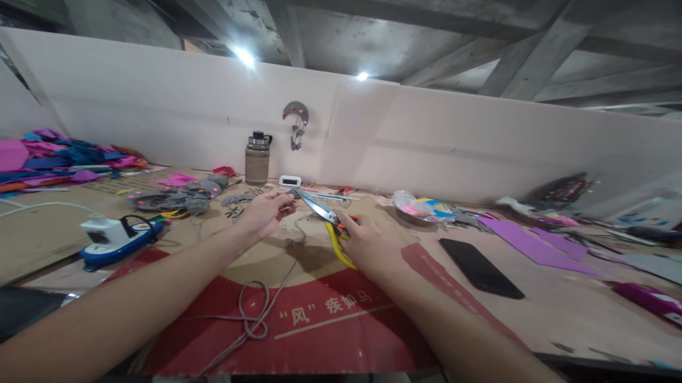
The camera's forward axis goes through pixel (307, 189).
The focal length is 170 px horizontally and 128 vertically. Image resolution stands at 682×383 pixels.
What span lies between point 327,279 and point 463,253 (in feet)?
1.229

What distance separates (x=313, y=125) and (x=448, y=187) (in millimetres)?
670

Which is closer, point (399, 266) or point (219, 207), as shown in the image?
point (399, 266)

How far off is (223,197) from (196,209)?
4.67 inches

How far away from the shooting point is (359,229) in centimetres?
25.7

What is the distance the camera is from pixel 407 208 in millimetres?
531

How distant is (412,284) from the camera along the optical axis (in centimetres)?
22.0

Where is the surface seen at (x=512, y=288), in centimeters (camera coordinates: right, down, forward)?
(39.2, 25.1, 32.3)

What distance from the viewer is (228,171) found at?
0.701 meters

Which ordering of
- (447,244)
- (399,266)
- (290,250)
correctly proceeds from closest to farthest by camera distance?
(399,266) → (290,250) → (447,244)

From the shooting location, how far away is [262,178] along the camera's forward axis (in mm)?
658

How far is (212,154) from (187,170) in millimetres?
142

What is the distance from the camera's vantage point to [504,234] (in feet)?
1.758

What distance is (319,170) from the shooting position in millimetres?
694

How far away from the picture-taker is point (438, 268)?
33.7 centimetres

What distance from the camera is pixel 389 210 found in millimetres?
577

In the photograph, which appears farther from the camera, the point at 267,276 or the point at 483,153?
the point at 483,153

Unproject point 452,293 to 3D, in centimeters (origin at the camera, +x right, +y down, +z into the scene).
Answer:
(24.2, 23.0, 28.1)

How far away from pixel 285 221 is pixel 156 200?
1.103ft

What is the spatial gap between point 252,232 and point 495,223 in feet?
2.801

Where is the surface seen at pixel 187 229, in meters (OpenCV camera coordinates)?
(-0.250, 0.110, 0.350)

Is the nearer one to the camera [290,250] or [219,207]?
[290,250]

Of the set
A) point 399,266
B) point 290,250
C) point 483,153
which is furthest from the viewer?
point 483,153
